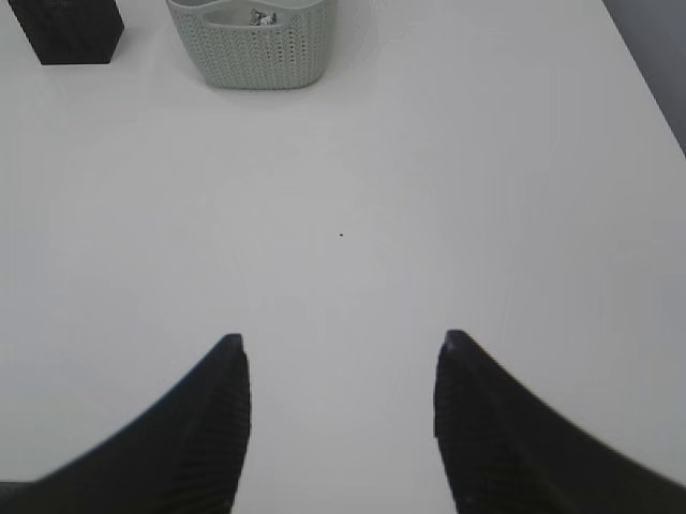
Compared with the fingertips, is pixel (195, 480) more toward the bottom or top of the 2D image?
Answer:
bottom
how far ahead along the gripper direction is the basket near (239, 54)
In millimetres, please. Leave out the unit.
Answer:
411
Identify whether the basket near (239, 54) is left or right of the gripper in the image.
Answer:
left
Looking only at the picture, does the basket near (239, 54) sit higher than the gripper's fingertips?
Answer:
yes
